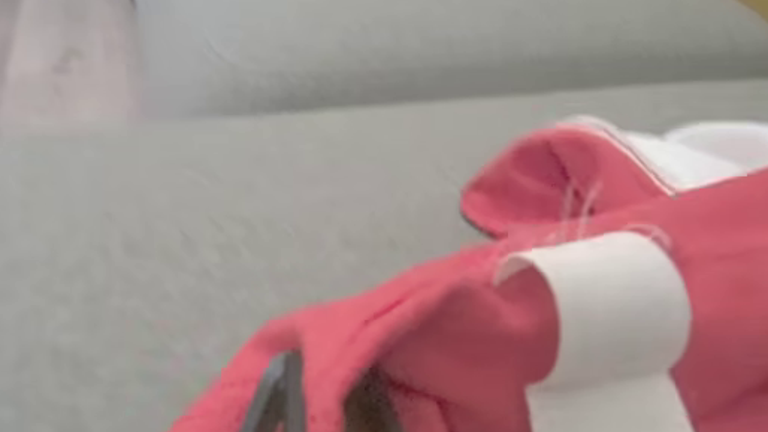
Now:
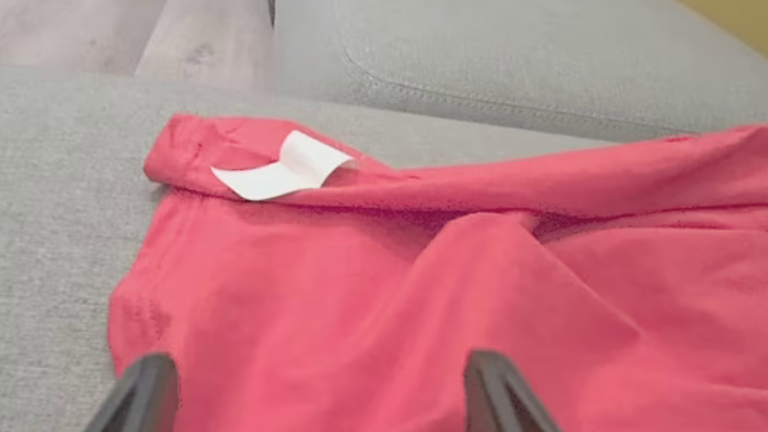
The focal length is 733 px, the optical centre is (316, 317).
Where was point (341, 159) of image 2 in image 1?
moved
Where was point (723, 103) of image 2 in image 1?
[620, 18]
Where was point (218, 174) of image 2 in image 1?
moved
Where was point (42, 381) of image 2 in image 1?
out of view
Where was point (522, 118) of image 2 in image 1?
[416, 81]
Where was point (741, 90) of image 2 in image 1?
out of view
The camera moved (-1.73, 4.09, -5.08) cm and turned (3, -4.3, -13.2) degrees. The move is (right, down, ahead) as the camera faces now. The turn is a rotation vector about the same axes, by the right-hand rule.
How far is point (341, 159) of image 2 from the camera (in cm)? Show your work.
Same point in image 1: it moved, so can't triangulate
Depth by eye ≈ 28.0 cm
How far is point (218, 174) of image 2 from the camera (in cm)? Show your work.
Same point in image 1: it moved, so can't triangulate
Depth by eye ≈ 27.4 cm
